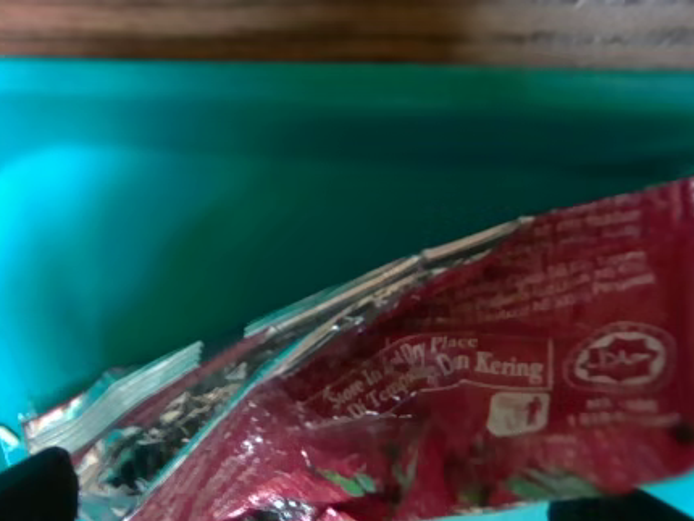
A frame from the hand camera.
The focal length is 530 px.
Is the glossy red wrapper's pixel x-coordinate less than half the image width?

No.

Ignoring the half of the frame that the part of the teal tray at pixel x=73, y=210 is in, which half remains to look at, left or right?

Right.

If an object sitting exactly at the photo's centre swapped places with the teal tray at pixel x=73, y=210, which way would the teal tray at pixel x=73, y=210 move, left or right?

Right.

